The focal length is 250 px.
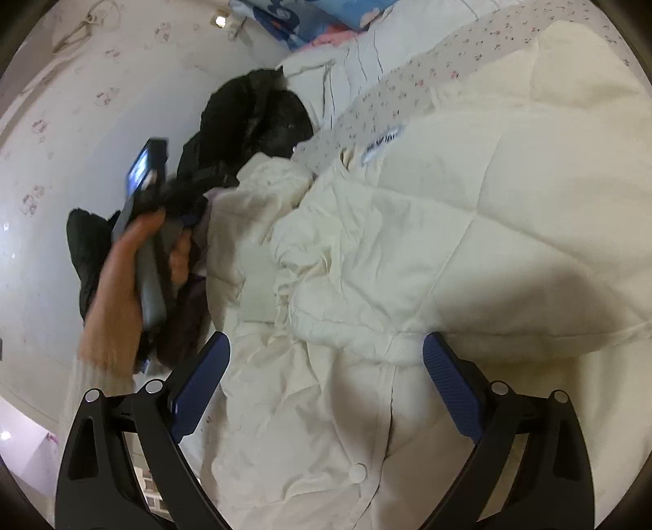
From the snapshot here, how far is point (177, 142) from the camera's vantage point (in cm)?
72.6

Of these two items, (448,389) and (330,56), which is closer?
(448,389)

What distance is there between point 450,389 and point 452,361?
11mm

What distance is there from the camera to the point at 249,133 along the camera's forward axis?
0.506 metres

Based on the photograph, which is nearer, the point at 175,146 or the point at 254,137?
the point at 254,137

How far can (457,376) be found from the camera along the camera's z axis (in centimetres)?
7.6

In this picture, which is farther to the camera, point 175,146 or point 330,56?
point 175,146

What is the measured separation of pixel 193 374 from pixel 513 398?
0.114 meters

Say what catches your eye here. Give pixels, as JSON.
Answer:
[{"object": "white label", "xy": [383, 142]}, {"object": "wall", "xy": [61, 142]}, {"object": "cream quilted coat", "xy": [428, 228]}, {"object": "whale-print curtain", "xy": [309, 20]}, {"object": "snap button", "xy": [359, 473]}]

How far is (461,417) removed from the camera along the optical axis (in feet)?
0.221

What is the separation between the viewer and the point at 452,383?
7.9 cm

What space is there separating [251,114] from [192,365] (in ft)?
1.864

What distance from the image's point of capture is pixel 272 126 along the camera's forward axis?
0.510 metres

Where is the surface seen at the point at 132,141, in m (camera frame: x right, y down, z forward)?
(-0.694, -0.451, 0.621)

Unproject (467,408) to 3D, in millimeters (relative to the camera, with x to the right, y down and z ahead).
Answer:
(49, 48, 65)

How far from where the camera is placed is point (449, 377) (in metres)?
0.082

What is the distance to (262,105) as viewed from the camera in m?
0.475

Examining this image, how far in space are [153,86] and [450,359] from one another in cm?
119.6
